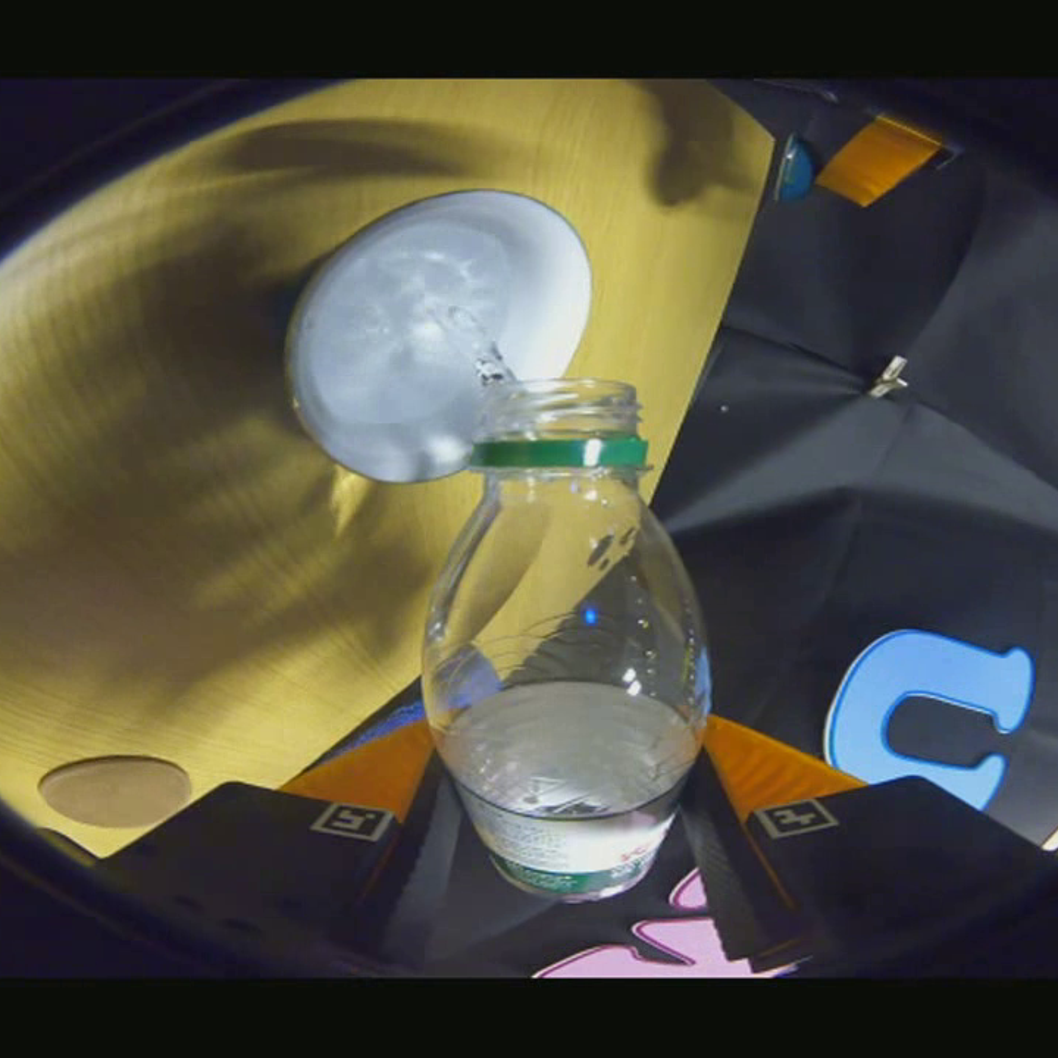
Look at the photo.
1. the depth at the bottle located at (562,644)? Tell me briefly.
8.7 centimetres or so.
2. How much jaw opening does the bottle located at (562,644) require? Tell me briefly.
Somewhere near 5.8 centimetres.
